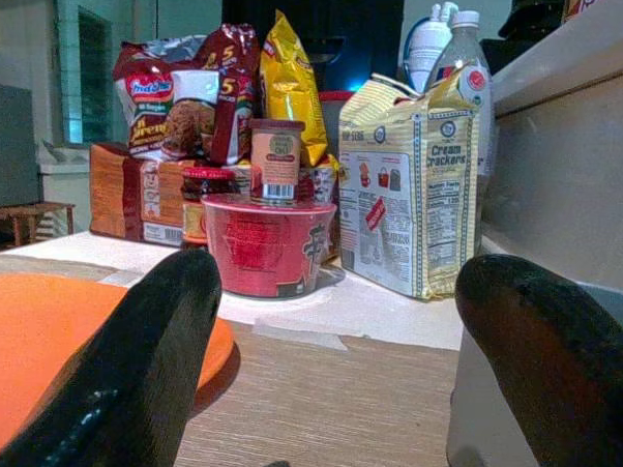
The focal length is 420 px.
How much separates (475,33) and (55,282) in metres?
0.496

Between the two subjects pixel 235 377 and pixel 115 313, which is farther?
pixel 235 377

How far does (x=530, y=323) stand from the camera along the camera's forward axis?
2.89 inches

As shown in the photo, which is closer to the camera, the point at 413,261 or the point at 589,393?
the point at 589,393

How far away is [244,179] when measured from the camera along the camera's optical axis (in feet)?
1.685

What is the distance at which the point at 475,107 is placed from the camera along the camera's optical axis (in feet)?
1.218

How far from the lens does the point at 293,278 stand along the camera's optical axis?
1.250 ft

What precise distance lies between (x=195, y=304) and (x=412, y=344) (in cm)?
25.4

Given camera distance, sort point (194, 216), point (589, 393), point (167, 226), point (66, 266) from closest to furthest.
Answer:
point (589, 393)
point (66, 266)
point (194, 216)
point (167, 226)

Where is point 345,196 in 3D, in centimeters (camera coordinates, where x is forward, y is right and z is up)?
(47.3, 3.7, 4.2)

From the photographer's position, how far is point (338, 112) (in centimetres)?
54.2

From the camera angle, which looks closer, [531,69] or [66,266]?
[531,69]

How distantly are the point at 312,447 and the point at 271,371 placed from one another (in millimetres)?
69

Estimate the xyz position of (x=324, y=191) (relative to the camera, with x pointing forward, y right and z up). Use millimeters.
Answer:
(500, 15, 50)

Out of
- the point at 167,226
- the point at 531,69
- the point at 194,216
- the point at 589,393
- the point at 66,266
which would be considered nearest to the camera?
the point at 589,393

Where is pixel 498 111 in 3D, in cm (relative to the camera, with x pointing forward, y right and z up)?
(49.9, 22.3, 14.6)

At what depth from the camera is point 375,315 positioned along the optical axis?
1.180 ft

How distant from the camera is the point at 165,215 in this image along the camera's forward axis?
0.536 metres

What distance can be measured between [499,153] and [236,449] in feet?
1.571

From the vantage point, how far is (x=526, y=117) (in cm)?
43.8

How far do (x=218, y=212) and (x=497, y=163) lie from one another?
1.209 ft

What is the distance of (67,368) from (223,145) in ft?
1.549

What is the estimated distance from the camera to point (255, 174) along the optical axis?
0.412 metres
